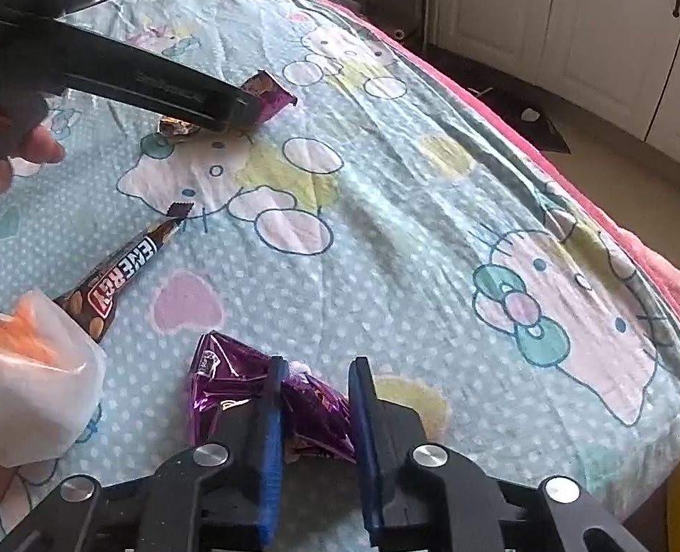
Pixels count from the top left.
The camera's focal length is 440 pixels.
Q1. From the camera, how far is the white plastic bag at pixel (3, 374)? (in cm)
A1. 9.2 centimeters.

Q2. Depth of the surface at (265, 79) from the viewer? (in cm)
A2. 22.4 centimeters.

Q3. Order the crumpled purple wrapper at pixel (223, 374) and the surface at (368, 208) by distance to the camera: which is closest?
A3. The crumpled purple wrapper at pixel (223, 374).

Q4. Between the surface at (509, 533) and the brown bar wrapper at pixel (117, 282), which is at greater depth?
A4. The brown bar wrapper at pixel (117, 282).

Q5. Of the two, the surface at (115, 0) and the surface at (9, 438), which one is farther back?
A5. The surface at (115, 0).

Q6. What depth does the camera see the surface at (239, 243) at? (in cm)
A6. 19.1 centimeters.

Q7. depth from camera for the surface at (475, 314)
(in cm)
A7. 16.7 centimeters.

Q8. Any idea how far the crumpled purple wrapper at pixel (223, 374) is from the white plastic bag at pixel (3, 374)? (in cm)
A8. 7.1 centimeters.

